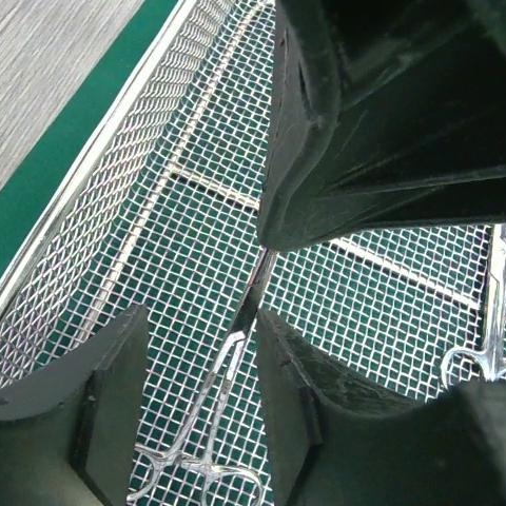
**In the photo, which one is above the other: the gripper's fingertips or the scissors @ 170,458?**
The gripper's fingertips.

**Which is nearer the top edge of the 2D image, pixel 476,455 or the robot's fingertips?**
The robot's fingertips.

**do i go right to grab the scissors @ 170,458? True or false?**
false

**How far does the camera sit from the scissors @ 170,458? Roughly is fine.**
Around 19 centimeters.

